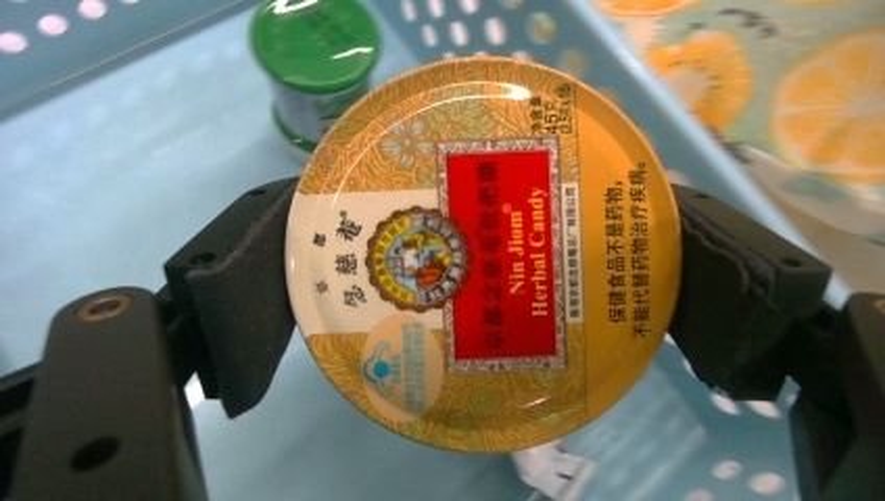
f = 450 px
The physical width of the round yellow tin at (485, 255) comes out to 63 mm.
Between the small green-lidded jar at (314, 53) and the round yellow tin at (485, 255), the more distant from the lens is the small green-lidded jar.
